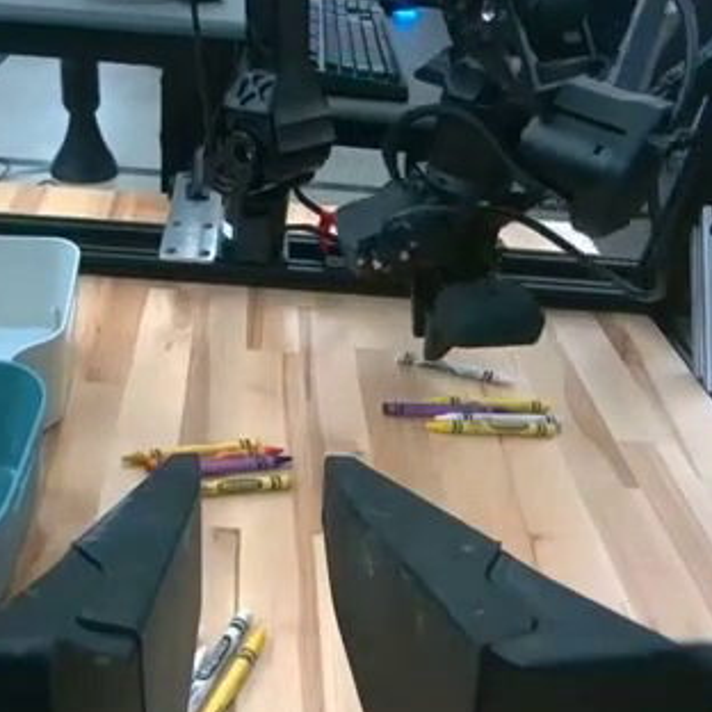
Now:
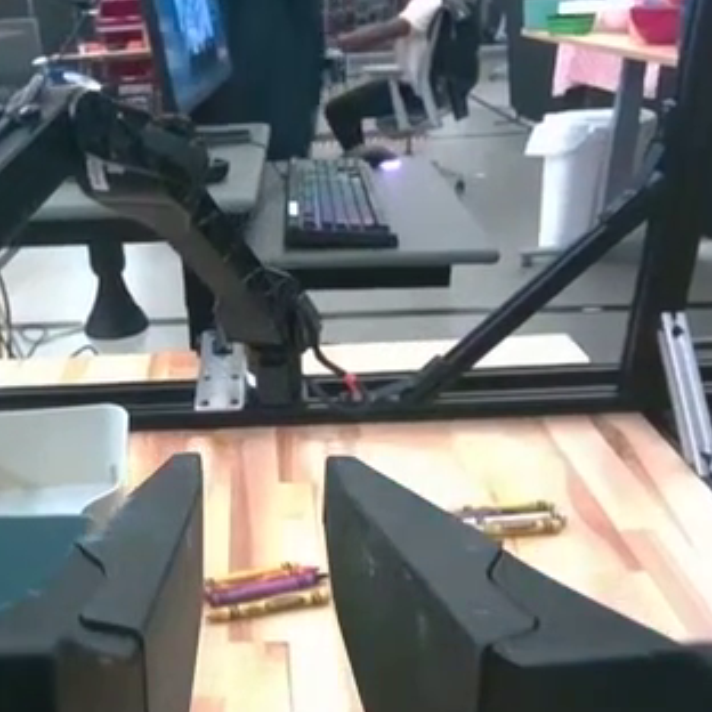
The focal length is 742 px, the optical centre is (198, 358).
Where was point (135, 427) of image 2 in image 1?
[88, 270]
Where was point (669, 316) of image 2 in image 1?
[710, 210]
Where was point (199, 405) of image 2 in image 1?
[165, 252]
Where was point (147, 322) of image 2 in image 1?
[117, 170]
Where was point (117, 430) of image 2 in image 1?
[66, 269]
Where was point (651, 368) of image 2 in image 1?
[672, 268]
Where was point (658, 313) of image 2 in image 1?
[699, 206]
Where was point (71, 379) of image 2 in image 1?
[22, 209]
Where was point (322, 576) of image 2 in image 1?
[287, 467]
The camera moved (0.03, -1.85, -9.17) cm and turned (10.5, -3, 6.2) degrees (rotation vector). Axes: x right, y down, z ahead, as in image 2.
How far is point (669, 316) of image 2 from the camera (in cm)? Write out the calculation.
Match in image 1: (710, 210)
Lens distortion: small
With the camera's turn undone = (710, 210) rotated by (-10.5, 3, -6.2) degrees = (743, 288)
Disparity in x = 743 - 669 = 74 px
Pixels from centre = 743 - 198 = 545 px
Depth = (focal length * move right - pixels from centre * move ahead) / disparity = (742 * 0.03 - 545 * (-9.17)) / 74 = (22.26 - (-4997.65)) / 74 = 5019.91 / 74 = 67.8 cm
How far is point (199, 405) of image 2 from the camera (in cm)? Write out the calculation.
Match in image 1: (165, 252)
Lens distortion: small
With the camera's turn undone = (165, 252) rotated by (-10.5, 3, -6.2) degrees = (200, 391)
Disparity in y = 391 - 405 = -14 px
Pixels from centre = 391 - 358 = 33 px
Depth = (focal length * move down - pixels from centre * move ahead) / disparity = (742 * (-1.85) - 33 * (-9.17)) / (-14) = (-1372.7 - (-302.61)) / (-14) = -1070.09 / (-14) = 76.4 cm
